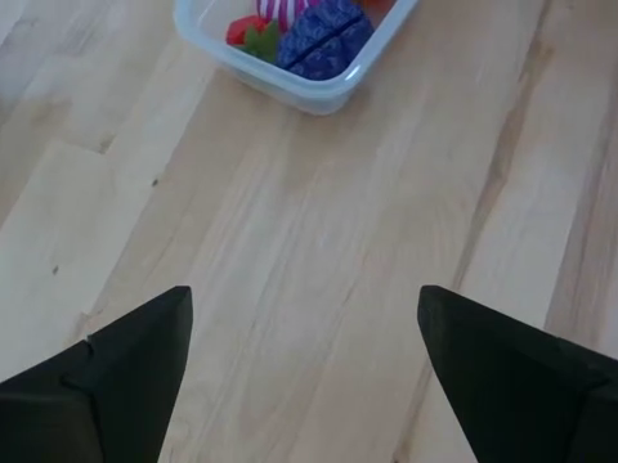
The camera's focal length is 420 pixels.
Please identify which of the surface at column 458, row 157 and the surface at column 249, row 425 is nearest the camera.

The surface at column 249, row 425

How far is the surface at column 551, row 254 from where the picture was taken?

22.9cm

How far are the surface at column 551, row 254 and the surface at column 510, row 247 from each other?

2.0cm

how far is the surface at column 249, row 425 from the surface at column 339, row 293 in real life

8.4cm

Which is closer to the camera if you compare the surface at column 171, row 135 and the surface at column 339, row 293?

The surface at column 339, row 293

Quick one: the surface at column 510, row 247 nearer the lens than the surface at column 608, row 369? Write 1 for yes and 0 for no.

0

